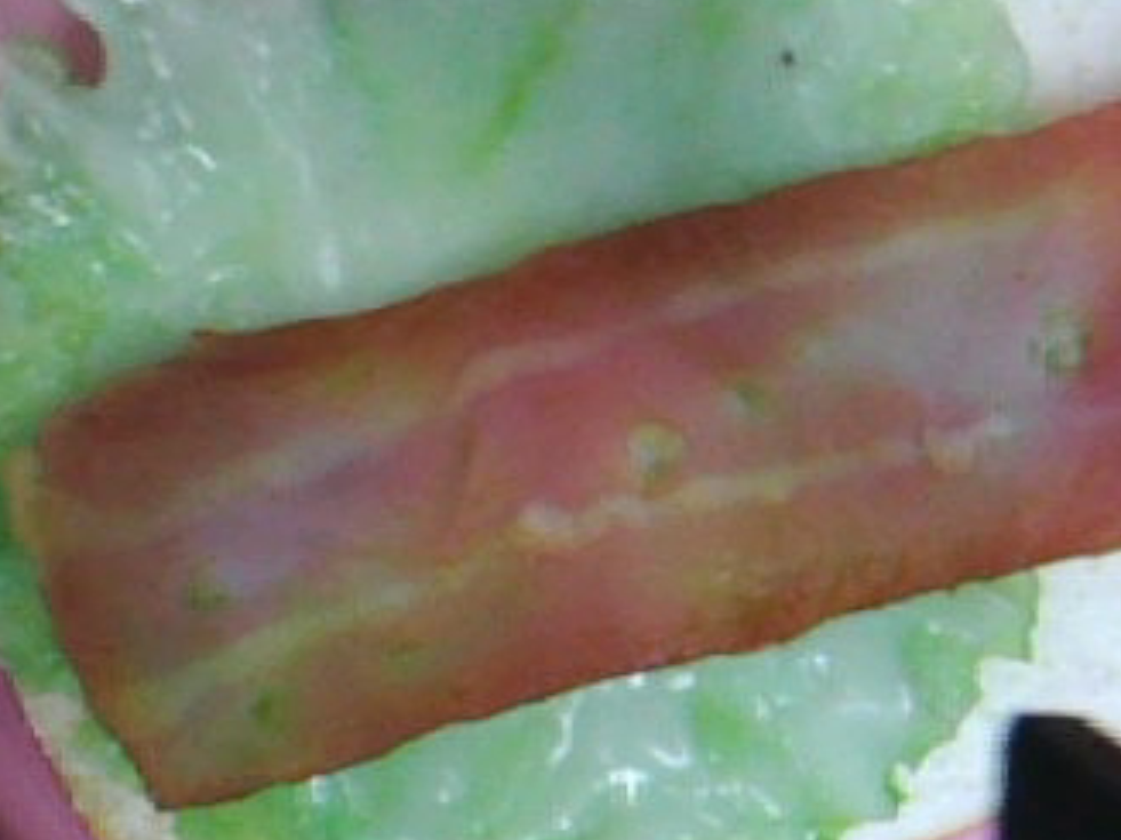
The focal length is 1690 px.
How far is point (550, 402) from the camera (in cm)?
15.9
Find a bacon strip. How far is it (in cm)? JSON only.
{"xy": [738, 423], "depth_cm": 16.2}
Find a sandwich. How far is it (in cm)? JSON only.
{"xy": [416, 663], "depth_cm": 16.1}
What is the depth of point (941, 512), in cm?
16.8
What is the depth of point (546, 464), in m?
0.16
